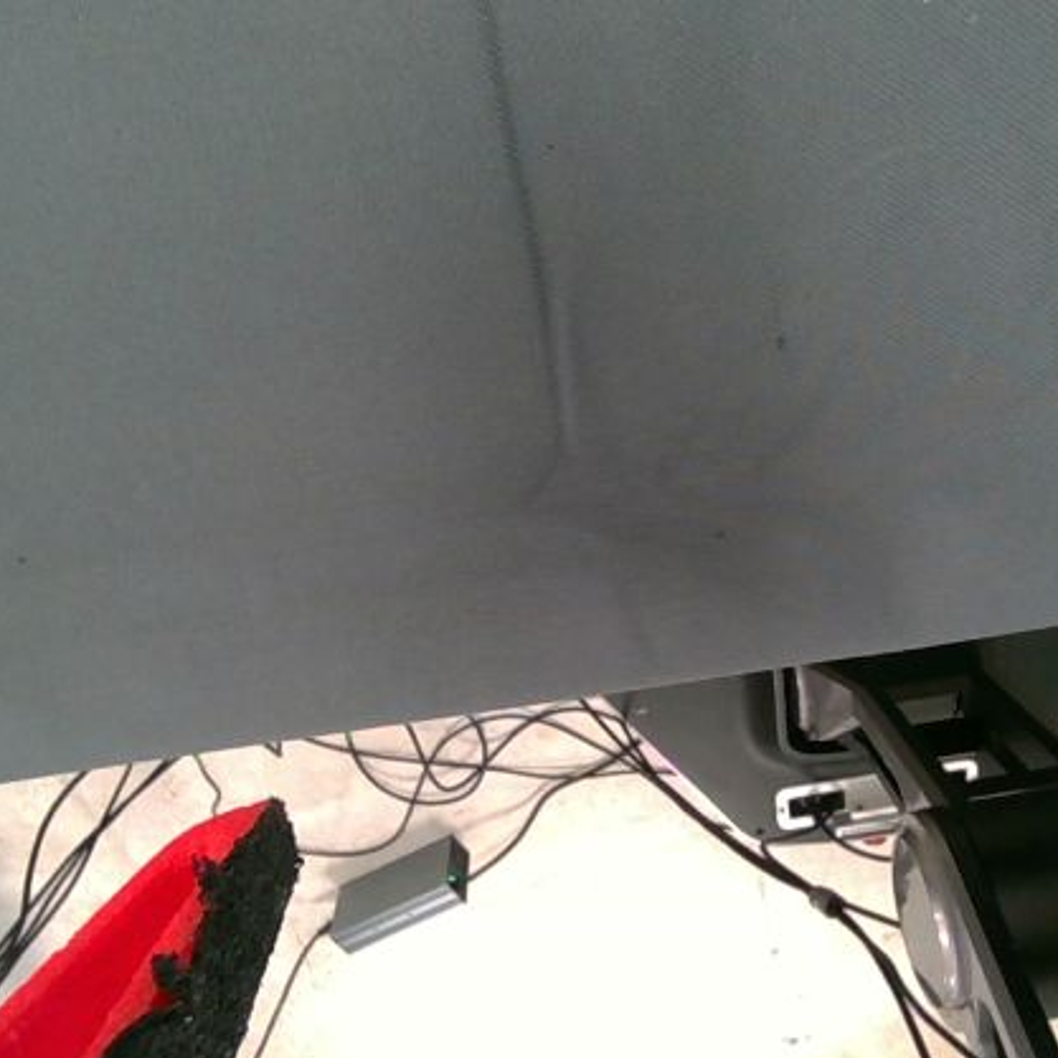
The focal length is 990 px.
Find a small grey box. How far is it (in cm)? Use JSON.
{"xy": [409, 889], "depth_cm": 141.3}
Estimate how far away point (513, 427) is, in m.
0.211
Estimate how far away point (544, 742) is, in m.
1.377
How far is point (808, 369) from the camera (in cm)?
20.9
